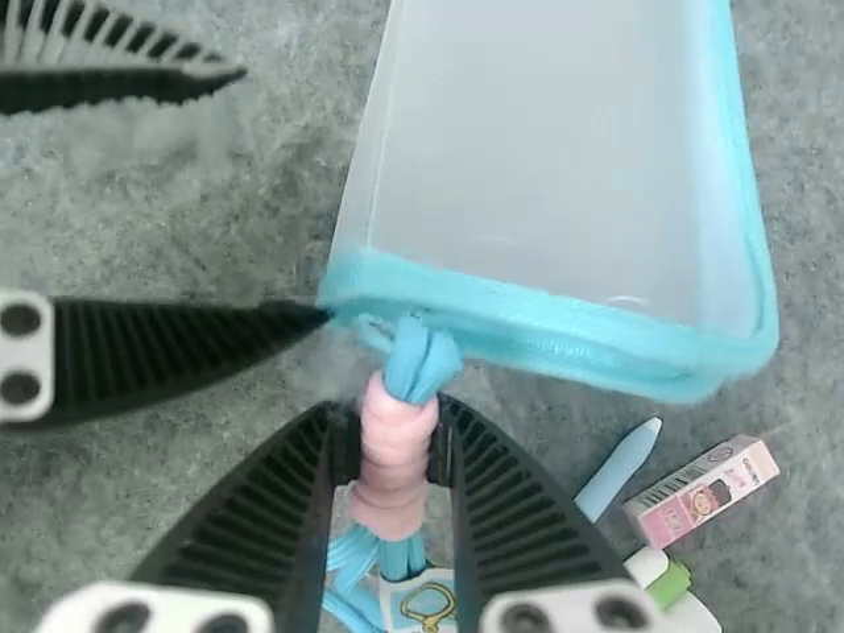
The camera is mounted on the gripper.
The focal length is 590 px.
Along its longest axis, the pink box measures 2.3 in.
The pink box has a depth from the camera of 9.0 in.
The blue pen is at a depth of 9.2 in.
